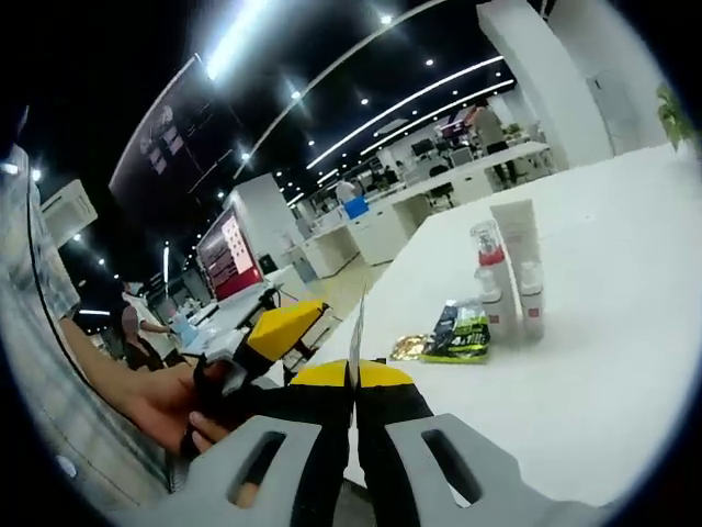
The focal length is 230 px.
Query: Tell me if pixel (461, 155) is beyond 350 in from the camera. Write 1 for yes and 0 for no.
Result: 0
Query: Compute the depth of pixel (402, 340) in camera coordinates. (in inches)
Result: around 16.3 in
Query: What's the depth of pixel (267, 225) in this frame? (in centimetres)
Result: around 467.0 cm
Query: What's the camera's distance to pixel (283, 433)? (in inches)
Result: around 2.0 in
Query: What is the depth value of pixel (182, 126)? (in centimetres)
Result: around 41.8 cm
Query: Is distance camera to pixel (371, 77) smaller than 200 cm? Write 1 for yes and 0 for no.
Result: 0
